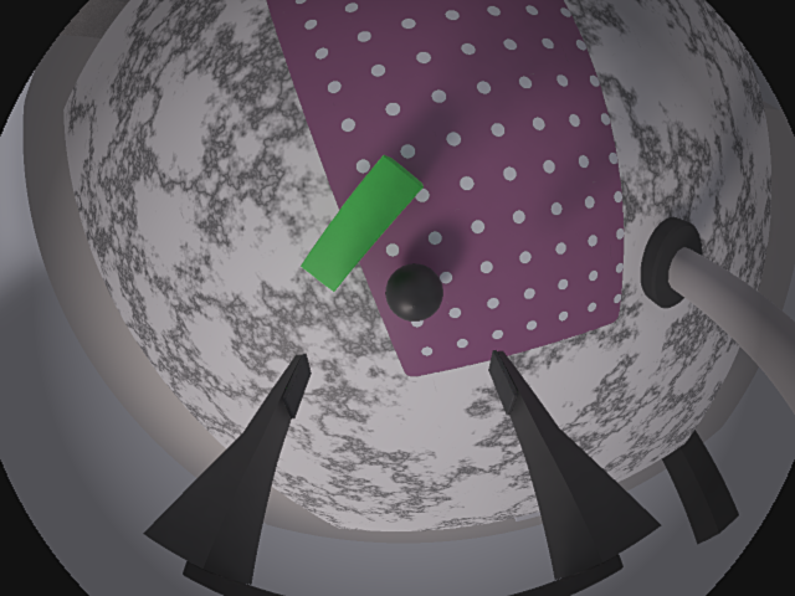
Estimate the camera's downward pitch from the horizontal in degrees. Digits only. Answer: 62
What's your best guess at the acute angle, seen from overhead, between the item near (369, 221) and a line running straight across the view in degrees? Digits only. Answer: 50
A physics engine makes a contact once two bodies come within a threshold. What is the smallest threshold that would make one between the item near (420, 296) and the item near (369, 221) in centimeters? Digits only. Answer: 2.4
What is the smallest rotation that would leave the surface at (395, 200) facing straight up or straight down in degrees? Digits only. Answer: 0
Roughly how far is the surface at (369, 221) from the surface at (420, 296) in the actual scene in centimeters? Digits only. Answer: 5.5
